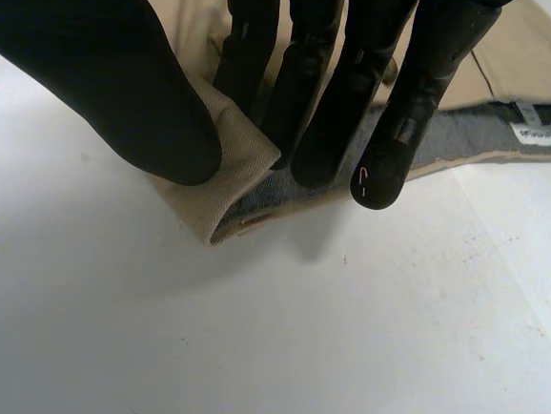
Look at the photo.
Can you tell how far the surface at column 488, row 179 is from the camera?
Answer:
222 mm
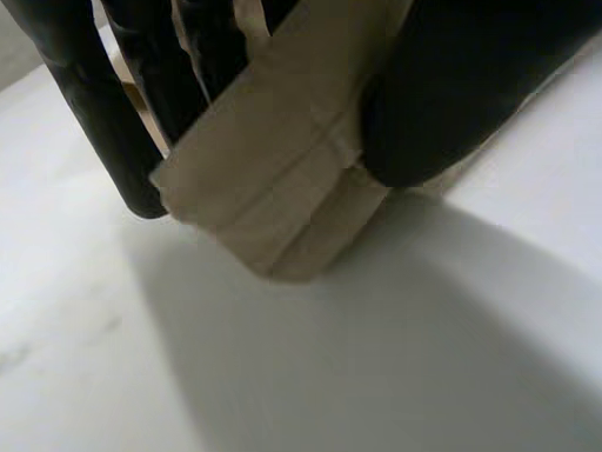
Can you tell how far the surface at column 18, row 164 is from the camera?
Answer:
312 mm
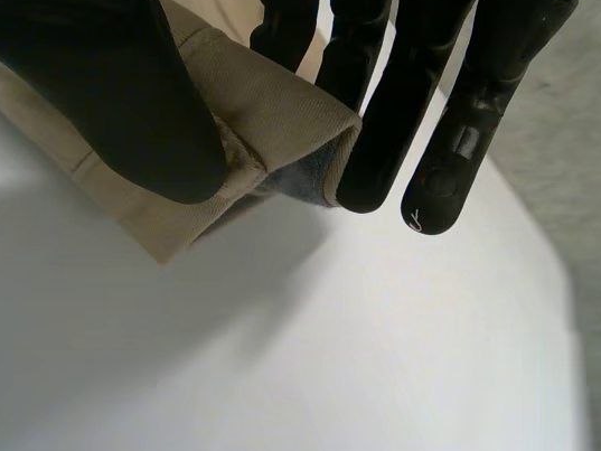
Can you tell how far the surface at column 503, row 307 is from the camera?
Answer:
405 mm
